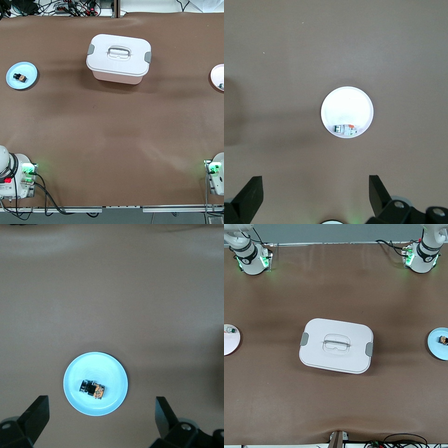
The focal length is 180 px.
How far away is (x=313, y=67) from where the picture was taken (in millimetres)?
627

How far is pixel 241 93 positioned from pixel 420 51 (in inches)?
25.40

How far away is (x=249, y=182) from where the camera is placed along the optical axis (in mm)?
137

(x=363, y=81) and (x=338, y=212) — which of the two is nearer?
(x=363, y=81)

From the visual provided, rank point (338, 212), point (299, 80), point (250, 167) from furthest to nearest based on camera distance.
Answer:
point (338, 212) > point (250, 167) > point (299, 80)

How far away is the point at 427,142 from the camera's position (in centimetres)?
69.0

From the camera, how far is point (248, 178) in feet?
2.231

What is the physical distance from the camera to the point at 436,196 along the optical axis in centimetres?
72.8

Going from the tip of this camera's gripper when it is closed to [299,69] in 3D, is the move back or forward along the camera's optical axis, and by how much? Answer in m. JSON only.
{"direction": "forward", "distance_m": 0.463}

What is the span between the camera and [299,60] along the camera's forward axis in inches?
24.44

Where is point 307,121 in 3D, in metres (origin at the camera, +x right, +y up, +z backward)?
(-0.105, -0.033, -0.656)

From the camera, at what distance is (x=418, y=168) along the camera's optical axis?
0.705m

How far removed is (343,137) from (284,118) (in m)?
0.222

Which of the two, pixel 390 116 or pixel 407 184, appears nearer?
pixel 390 116

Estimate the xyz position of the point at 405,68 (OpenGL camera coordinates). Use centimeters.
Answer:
(24.2, 15.3, -64.2)

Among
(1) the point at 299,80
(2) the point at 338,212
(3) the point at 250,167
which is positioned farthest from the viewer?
(2) the point at 338,212

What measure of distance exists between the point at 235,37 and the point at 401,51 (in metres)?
0.574

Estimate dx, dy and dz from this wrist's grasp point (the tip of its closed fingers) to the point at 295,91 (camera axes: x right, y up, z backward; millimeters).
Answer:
(-127, 134, -474)

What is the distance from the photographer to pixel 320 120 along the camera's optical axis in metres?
0.658

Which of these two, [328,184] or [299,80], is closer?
[299,80]

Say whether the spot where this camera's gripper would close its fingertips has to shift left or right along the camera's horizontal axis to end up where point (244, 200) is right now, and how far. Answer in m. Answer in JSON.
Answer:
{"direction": "left", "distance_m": 0.041}

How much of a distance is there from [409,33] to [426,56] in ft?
0.327

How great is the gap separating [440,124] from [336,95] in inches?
15.76

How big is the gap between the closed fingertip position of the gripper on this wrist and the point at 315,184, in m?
0.581

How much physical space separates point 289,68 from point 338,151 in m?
0.350

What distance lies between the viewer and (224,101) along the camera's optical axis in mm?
630

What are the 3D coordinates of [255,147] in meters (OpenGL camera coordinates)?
(-0.304, -0.132, -0.662)
